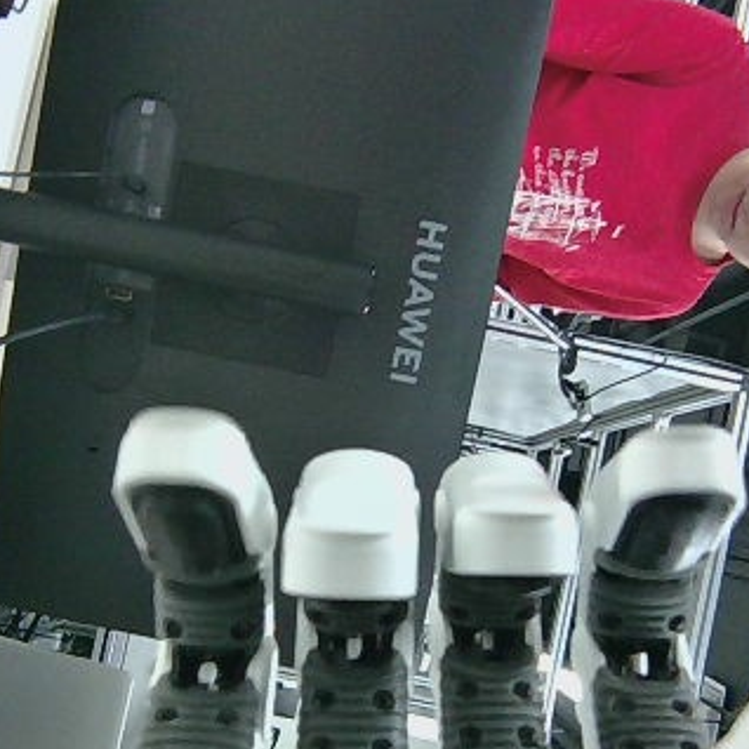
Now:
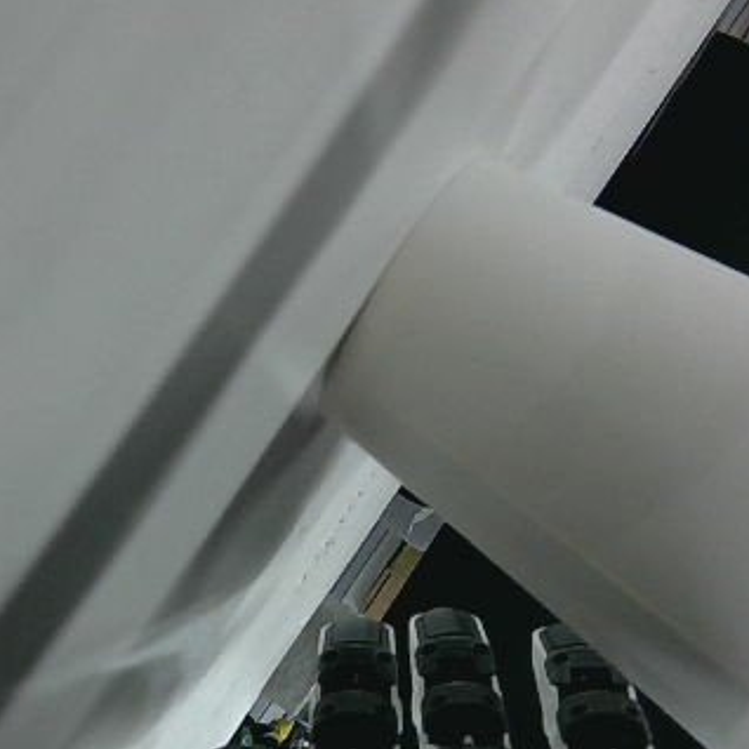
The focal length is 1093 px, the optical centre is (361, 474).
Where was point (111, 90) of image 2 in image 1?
out of view
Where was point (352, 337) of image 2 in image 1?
out of view
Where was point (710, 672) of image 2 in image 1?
out of view
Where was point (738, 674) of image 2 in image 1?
out of view
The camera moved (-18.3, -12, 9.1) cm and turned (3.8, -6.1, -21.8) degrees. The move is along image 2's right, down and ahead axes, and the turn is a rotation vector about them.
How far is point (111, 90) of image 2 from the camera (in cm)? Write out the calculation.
Match in image 1: out of view, so can't triangulate
Estimated depth: about 6.4 cm
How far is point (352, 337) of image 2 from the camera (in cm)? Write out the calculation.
Match in image 1: out of view, so can't triangulate
Estimated depth: about 16.3 cm
